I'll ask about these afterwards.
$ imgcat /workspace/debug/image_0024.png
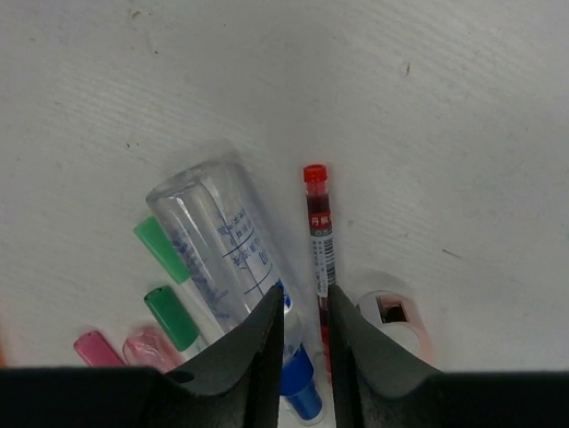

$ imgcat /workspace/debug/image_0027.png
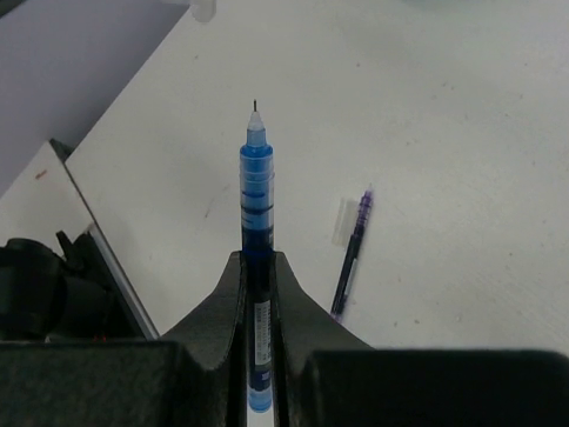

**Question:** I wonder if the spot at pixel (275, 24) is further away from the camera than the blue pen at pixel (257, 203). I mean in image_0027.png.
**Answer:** Yes.

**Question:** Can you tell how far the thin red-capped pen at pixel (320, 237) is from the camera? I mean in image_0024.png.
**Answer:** It's about 0.180 metres away.

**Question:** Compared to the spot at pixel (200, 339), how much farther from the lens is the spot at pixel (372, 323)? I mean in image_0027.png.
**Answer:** 0.274 metres.

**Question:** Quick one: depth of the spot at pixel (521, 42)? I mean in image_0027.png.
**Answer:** It's about 0.369 metres away.

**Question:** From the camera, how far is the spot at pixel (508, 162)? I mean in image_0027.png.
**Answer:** I'd say 0.346 metres.

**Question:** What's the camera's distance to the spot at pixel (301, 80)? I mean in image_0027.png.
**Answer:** It's roughly 0.467 metres from the lens.

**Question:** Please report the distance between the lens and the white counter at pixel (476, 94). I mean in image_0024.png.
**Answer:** Close to 0.163 metres.

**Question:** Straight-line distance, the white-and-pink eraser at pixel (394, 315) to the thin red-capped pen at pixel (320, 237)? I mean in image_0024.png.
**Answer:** Roughly 0.047 metres.

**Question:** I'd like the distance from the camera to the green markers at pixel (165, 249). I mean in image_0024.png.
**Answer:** Its depth is about 0.190 metres.

